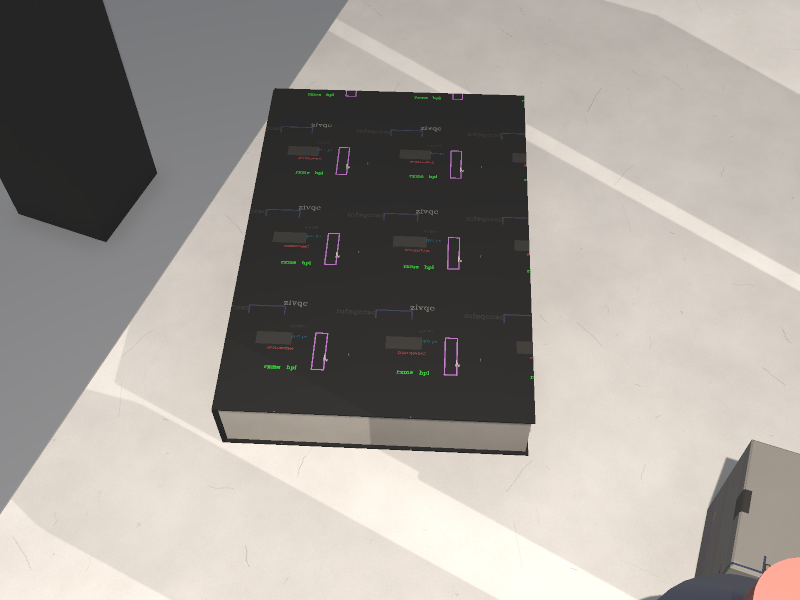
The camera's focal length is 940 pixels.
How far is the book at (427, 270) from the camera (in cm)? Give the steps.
Actual size ≈ 15.9 cm
Edge pixels: (240, 263), (529, 275)
Size in pixels = √((529 − 240)² + (275 − 263)²) = 289 px
Distance = focal length × actual size ÷ size in pixels = 940 × 15.9 ÷ 289 = 51.7 cm
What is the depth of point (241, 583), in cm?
45.3
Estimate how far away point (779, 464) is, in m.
0.402
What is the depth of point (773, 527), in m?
0.386
